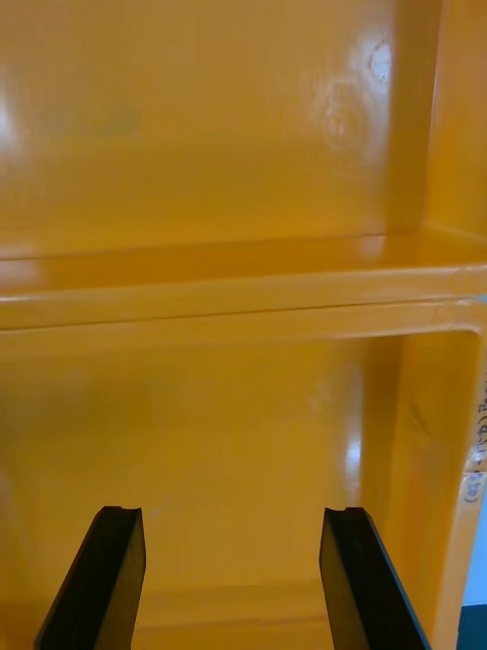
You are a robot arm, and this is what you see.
Q: For this image, determine the depth of point column 416, row 420.
A: 24.3 centimetres
Q: Estimate the camera's range to point column 333, row 497.
A: 28.5 centimetres
Q: Can you tell me which is farther away, point column 468, row 440 or point column 84, row 335?
A: point column 468, row 440
Q: How much distance separates the camera from the ridge at column 245, row 294?
A: 16.6 centimetres
